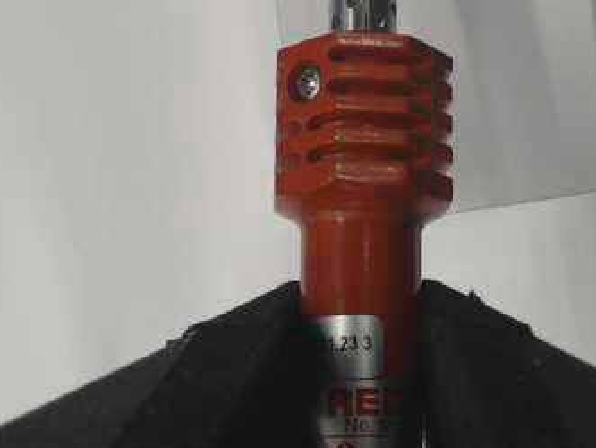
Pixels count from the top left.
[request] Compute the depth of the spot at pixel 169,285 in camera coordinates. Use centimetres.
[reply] about 23.2 centimetres
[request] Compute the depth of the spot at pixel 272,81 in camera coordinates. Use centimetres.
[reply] about 22.6 centimetres
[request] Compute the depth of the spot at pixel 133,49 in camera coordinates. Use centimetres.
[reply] about 22.8 centimetres
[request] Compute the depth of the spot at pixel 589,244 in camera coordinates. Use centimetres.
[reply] about 22.4 centimetres
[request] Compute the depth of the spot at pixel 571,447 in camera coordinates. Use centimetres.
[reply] about 8.7 centimetres
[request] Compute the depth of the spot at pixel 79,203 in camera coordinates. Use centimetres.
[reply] about 23.2 centimetres
